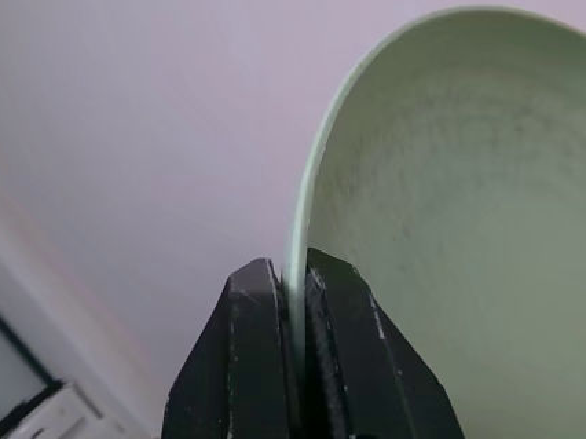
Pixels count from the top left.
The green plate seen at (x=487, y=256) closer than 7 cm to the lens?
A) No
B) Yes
A)
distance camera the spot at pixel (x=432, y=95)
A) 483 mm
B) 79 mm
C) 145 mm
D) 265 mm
C)
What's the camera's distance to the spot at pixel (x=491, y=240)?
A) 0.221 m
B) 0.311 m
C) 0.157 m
C)
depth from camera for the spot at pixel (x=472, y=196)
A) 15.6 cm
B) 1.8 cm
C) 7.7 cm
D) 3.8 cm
A)
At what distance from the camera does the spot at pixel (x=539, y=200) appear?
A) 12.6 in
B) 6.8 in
B)
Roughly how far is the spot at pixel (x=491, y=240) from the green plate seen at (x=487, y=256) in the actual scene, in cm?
0.5 cm
